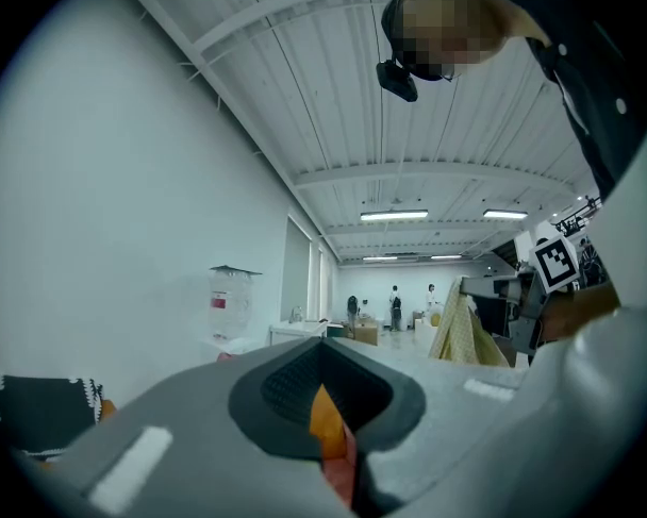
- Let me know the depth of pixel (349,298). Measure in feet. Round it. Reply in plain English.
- Roughly 16 feet.
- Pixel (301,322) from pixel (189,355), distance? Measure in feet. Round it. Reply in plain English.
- About 5 feet, straight-line.
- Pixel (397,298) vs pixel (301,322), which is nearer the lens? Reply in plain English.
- Going with pixel (301,322).
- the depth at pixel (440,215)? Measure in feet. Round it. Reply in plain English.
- It's roughly 10 feet from the lens.
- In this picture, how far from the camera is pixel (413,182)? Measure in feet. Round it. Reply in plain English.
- 7 feet from the camera.
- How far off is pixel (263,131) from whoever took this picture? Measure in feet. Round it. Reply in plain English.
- Pixel (263,131) sits about 4 feet away.
